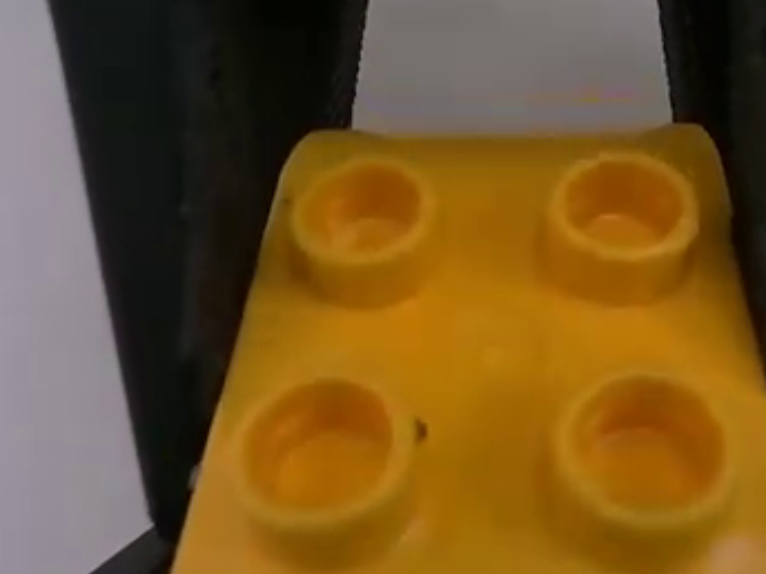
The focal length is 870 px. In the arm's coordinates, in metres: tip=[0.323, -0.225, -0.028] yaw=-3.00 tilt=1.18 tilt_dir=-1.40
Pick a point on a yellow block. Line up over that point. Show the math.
Yellow block: at (493, 412)
Where the gripper would land: (515, 532)
Offset right in the picture ≈ 0.001 m
Offset up in the picture ≈ -0.005 m (measured in the arm's xy plane; from this camera angle, the point appears above the landing spot)
Picture right, in the arm's axes = (cos(yaw), sin(yaw)) = (cos(-3.00), sin(-3.00)) = (-0.990, -0.141)
Picture up, in the arm's axes = (-sin(yaw), cos(yaw)) = (0.141, -0.990)
Move = offset right × picture right + offset up × picture up = 0.001 × (-0.990, -0.141) + (-0.005) × (0.141, -0.990) = (-0.002, 0.005) m
New position = tip + move = (0.323, -0.225) + (-0.002, 0.005) = (0.321, -0.220) m
Distance to move = √((-0.002)² + 0.005²) = 0.005 m
Lined up before moving (within 0.02 m)? 0.005 < 0.02, so yes
